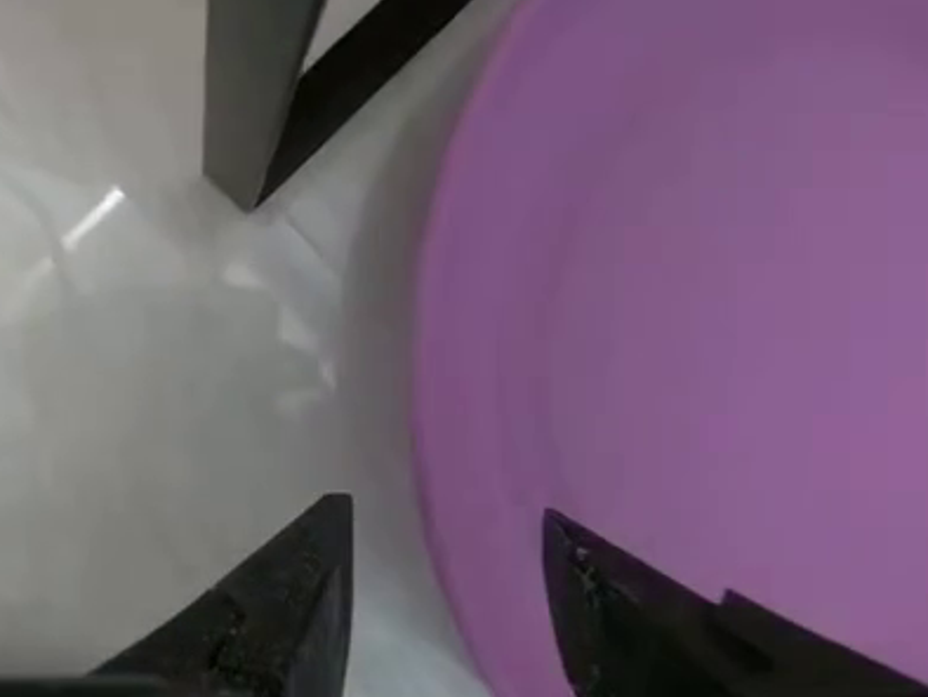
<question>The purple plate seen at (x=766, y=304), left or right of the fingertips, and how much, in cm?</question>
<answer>right: 7.8</answer>
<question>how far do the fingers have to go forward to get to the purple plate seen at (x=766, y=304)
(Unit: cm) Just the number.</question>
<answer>6.7</answer>
